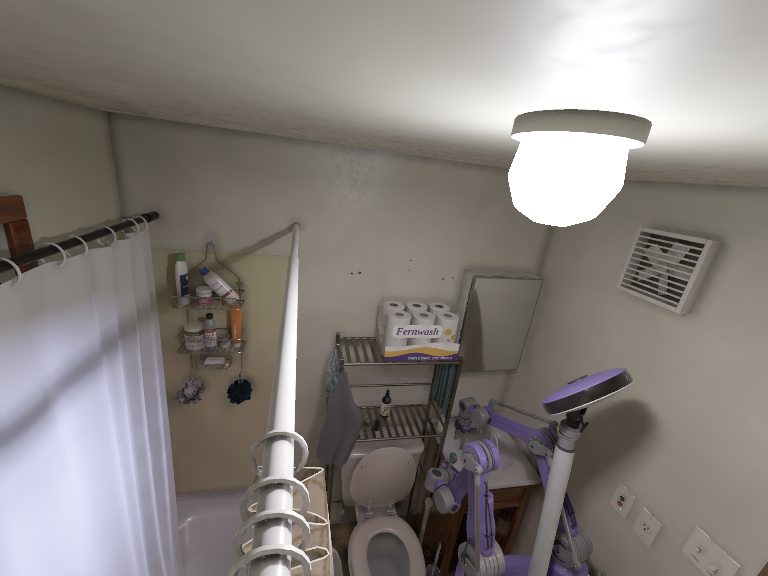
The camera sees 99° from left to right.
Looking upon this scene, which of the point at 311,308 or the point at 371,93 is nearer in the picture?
the point at 371,93

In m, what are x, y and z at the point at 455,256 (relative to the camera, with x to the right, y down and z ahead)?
(0.357, -0.157, 1.639)

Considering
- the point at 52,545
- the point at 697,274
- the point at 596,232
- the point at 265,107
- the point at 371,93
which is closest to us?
the point at 371,93

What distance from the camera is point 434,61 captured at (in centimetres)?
25.8

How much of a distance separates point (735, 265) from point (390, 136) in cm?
106.8

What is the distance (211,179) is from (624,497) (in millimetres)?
2018

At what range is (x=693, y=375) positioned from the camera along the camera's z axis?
1051 millimetres

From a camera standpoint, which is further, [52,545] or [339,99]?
[52,545]

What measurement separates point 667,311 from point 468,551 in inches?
41.52

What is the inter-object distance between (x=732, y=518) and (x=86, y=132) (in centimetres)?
228.9

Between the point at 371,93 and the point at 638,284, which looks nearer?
the point at 371,93

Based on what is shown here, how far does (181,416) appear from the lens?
1.63m

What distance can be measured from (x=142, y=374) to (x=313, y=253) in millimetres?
819

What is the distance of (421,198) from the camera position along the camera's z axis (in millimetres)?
1502

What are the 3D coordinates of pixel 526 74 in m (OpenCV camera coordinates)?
(0.113, -0.170, 0.261)

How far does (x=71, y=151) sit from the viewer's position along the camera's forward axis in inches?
39.38

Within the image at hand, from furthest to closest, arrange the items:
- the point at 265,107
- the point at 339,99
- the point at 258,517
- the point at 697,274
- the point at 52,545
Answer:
the point at 697,274 → the point at 52,545 → the point at 265,107 → the point at 339,99 → the point at 258,517

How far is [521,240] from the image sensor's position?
5.524 ft

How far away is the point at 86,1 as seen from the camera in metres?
0.23

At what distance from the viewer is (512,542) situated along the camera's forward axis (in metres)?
1.84

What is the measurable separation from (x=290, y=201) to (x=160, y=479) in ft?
4.42

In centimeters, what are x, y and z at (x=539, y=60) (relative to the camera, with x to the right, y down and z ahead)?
(10.9, -15.9, 23.0)

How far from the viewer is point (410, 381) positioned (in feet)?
6.08
